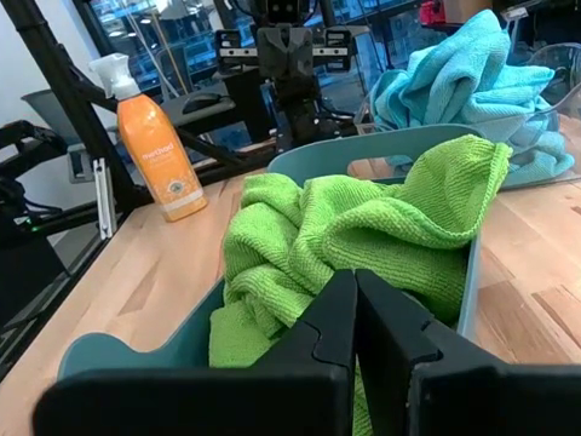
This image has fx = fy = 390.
**Question:** Estimate how far from the lens the surface at (109, 326) is. Roughly is fine.
**Answer:** Approximately 44 cm.

**Question:** From the camera, how far is the surface at (39, 79)? Roughly is fine.
**Answer:** 329 cm or so.

**Question:** Estimate how far from the lens the surface at (449, 181) is. Roughly is fine.
**Answer:** The surface at (449, 181) sits about 21 cm away.

**Question:** Does the surface at (134, 222) appear deeper in the image than the surface at (223, 85)?
**Answer:** no

**Question:** Camera-to-surface at (293, 170) range? Roughly is fine.
**Answer:** The camera is 36 cm from the surface at (293, 170).

**Question:** Calculate the distance from the surface at (6, 79) to the surface at (109, 326). Roughly is fine.
**Answer:** Looks like 339 cm.

**Question:** What distance is the surface at (6, 79) from the camera at? Roughly is fine.
**Answer:** Somewhere near 302 cm.

**Question:** How distant is the surface at (223, 85) from the surface at (293, 170)? Roughly is fine.
**Answer:** approx 98 cm

